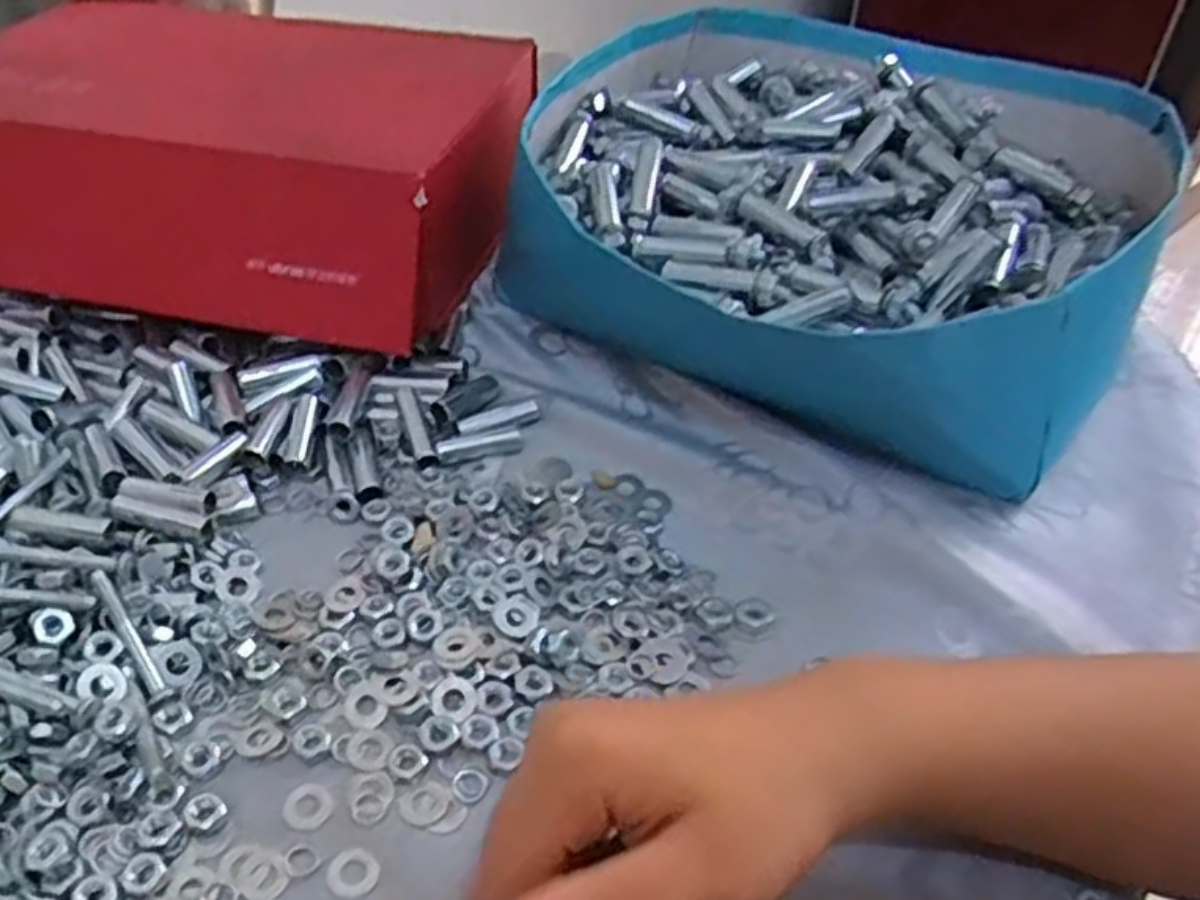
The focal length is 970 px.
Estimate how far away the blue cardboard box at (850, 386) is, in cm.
47.9
